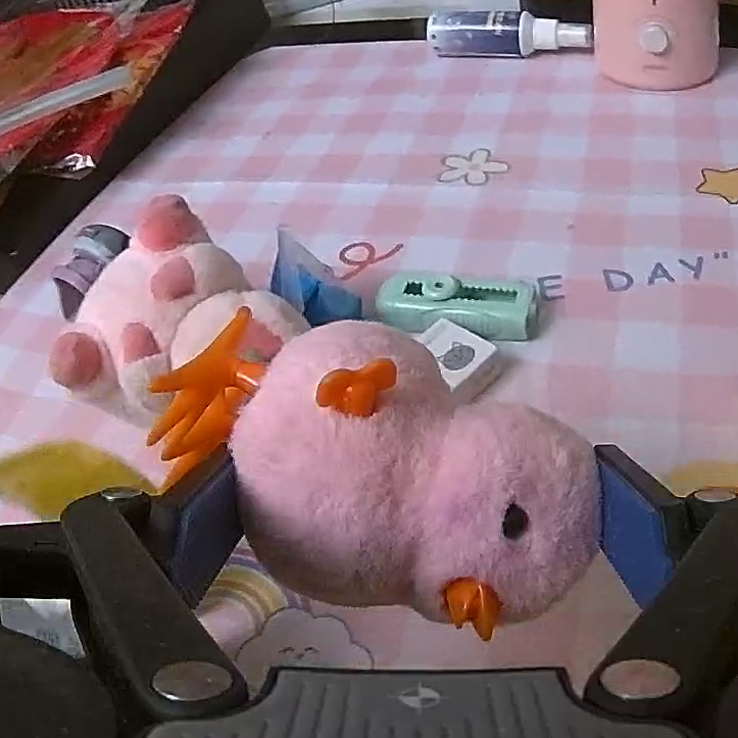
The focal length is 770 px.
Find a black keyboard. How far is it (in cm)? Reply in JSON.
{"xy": [166, 94], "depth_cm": 54.6}
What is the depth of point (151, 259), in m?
0.280
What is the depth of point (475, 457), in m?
0.117
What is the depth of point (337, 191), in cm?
43.8
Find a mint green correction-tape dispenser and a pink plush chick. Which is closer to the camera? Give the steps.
Mint green correction-tape dispenser: at (457, 305), depth ~ 32.5 cm
Pink plush chick: at (410, 484), depth ~ 11.7 cm
Depths: 11.7 < 32.5
Closer to the camera: pink plush chick
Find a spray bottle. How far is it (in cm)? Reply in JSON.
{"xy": [503, 35], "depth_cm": 53.3}
